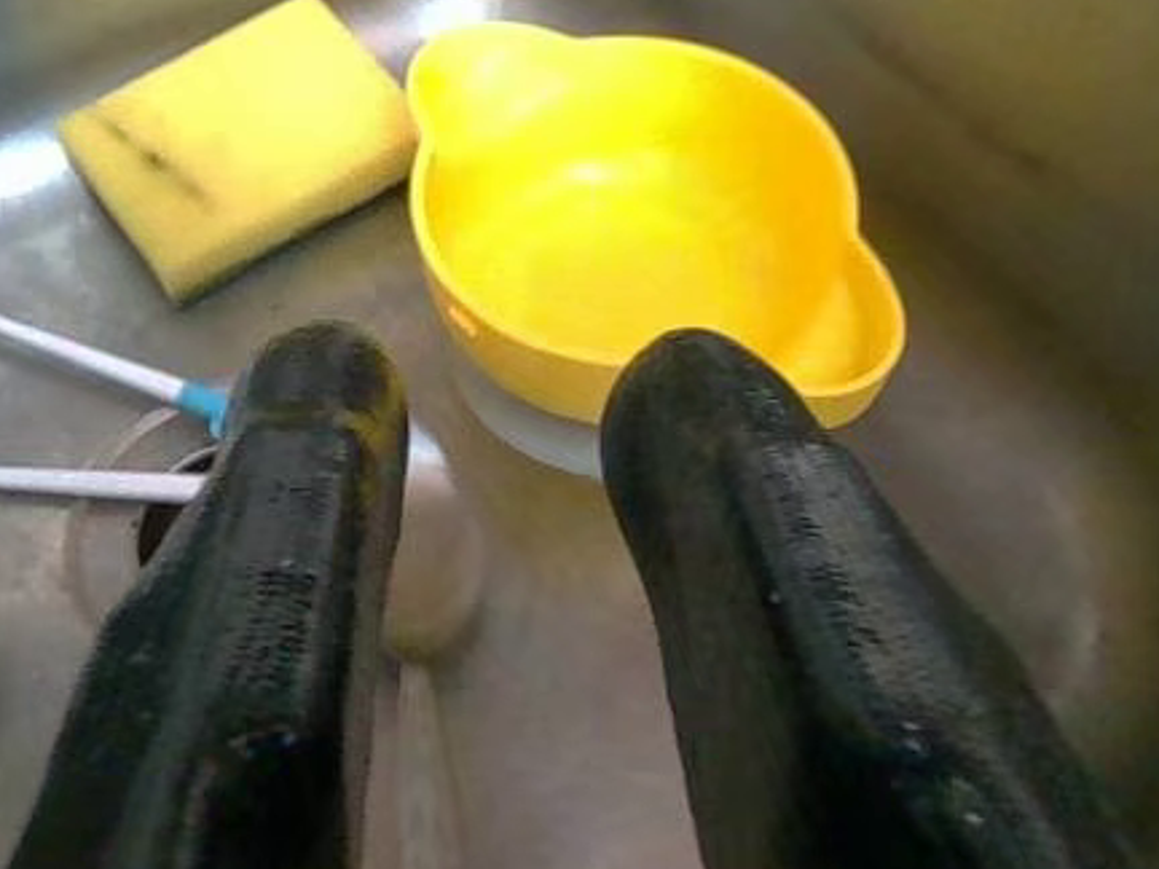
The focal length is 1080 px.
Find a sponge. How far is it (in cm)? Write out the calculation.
Location: (272, 127)
Edge pixels: (114, 215), (379, 68)
Span in pixels = √((379 - 114)² + (215 - 68)²) = 303 px
True span ≈ 8.7 cm
Depth = focal length × true span / span in pixels = 1080 × 8.7 / 303 = 31.0 cm
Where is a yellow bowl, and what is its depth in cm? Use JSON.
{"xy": [623, 189], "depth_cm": 28.1}
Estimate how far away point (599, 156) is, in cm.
28.3
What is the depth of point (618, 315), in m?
0.259
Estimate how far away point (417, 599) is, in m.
0.255
